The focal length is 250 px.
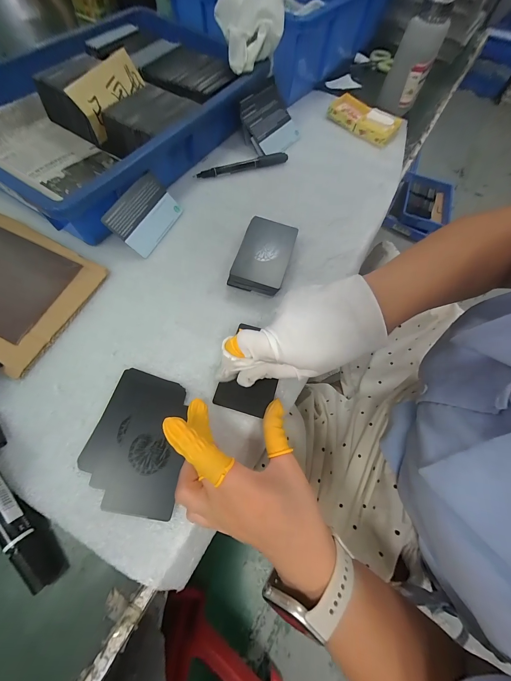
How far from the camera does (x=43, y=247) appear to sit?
26.8cm

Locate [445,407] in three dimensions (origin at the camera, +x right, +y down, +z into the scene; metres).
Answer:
(0.168, 0.060, 0.222)

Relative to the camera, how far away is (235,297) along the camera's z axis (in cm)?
27.5

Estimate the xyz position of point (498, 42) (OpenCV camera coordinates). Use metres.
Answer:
(1.482, -1.820, 1.533)

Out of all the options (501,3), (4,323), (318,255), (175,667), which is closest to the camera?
(4,323)

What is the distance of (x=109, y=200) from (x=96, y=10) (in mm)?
435

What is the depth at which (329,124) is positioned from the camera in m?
0.399

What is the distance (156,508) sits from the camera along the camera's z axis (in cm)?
19.3

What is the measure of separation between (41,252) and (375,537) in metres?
0.491

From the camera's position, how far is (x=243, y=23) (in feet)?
1.005

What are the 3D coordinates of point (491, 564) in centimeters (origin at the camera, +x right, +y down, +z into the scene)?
(13.3, 12.6, 14.1)

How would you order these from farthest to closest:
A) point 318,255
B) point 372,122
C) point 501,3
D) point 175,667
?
1. point 501,3
2. point 175,667
3. point 372,122
4. point 318,255

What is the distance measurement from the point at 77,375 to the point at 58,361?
0.023 metres

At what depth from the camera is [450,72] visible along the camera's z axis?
0.533 m

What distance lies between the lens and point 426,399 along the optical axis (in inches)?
9.70

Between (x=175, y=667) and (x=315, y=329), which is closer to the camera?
(x=315, y=329)

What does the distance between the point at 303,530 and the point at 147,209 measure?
13.29 inches

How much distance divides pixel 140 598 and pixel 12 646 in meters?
0.075

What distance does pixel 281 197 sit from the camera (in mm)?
345

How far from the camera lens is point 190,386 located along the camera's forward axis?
235 millimetres

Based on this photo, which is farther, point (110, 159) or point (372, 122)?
point (372, 122)

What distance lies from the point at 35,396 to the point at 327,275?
0.309m

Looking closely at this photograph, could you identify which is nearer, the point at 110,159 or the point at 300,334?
the point at 300,334
